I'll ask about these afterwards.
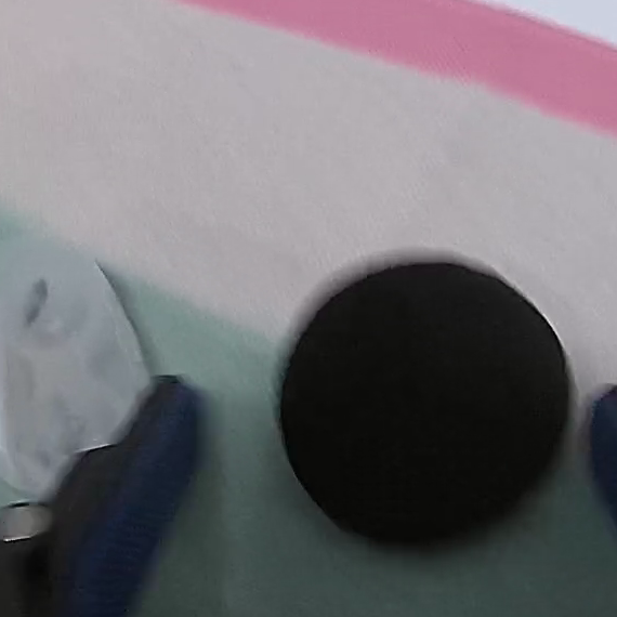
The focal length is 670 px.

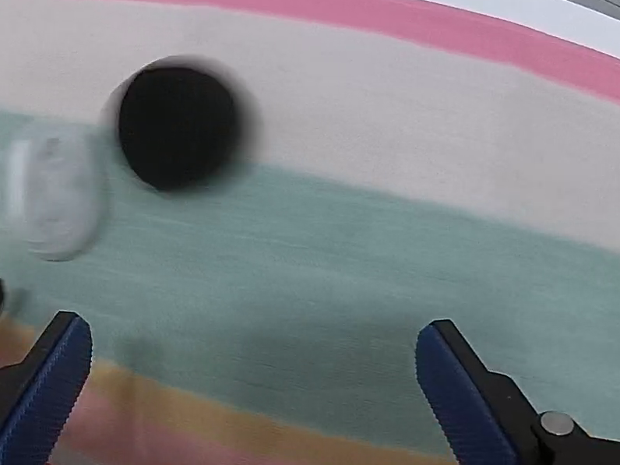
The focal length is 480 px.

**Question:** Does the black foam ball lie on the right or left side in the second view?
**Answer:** left

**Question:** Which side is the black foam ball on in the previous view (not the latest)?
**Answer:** right

